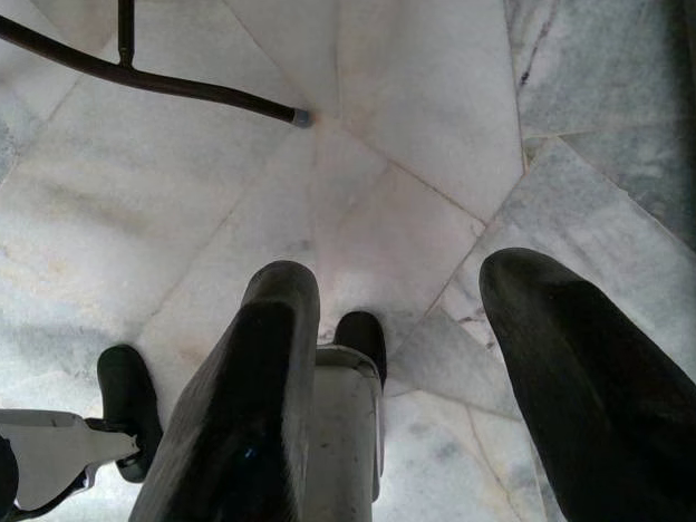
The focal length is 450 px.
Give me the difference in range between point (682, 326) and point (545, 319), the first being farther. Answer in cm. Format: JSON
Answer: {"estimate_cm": 54.0}
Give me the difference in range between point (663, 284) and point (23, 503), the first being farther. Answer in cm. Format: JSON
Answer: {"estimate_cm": 25.1}
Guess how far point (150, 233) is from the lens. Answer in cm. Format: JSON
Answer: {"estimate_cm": 66.1}
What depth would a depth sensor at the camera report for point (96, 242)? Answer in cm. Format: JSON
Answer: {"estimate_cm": 66.8}
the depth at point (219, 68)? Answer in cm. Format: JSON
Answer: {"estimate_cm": 66.5}
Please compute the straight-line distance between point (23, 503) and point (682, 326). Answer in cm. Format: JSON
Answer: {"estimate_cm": 77.0}
